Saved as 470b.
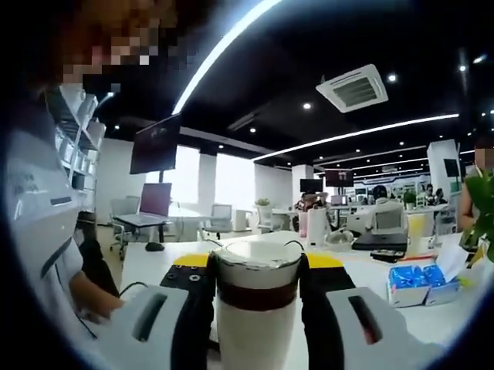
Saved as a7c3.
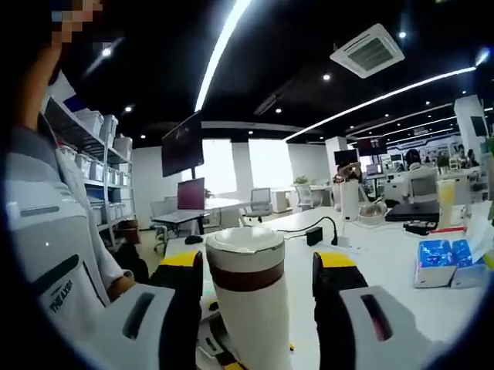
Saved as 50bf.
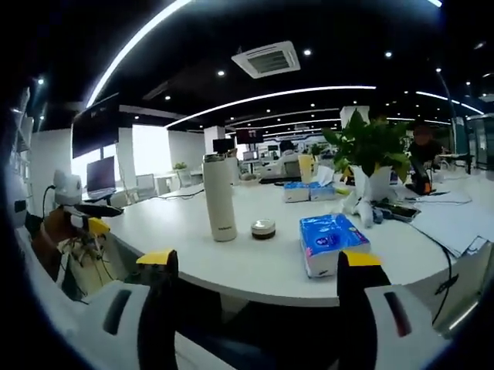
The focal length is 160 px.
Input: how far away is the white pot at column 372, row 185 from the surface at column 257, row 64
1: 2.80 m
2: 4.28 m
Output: 1: 2.80 m
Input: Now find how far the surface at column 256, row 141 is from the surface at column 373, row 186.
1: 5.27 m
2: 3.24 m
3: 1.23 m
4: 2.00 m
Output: 2: 3.24 m
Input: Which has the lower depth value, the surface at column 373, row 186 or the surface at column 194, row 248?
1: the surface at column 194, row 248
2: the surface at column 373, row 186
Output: 1: the surface at column 194, row 248
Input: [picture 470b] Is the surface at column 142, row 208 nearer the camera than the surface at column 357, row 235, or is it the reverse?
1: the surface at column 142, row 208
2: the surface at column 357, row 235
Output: 1: the surface at column 142, row 208
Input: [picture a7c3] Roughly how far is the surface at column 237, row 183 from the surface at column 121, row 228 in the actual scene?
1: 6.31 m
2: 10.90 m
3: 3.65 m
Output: 3: 3.65 m
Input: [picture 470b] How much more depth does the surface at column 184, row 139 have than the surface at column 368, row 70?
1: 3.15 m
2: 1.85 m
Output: 1: 3.15 m
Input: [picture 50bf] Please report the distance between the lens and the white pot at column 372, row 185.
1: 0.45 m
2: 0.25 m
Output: 1: 0.45 m
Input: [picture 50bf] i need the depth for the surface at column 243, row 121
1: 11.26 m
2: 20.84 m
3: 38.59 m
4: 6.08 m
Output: 4: 6.08 m
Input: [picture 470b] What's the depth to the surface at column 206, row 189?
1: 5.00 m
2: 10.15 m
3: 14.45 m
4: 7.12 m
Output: 1: 5.00 m
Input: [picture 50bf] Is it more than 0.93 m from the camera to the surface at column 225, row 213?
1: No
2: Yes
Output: 1: No
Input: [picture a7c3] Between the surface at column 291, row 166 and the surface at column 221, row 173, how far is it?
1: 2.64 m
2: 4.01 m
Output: 1: 2.64 m
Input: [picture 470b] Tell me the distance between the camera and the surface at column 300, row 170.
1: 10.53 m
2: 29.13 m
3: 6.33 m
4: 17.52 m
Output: 3: 6.33 m
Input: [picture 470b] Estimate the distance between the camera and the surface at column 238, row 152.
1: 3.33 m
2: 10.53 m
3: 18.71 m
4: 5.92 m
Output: 4: 5.92 m
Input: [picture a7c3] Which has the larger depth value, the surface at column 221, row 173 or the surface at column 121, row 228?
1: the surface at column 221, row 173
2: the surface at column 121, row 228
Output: 1: the surface at column 221, row 173
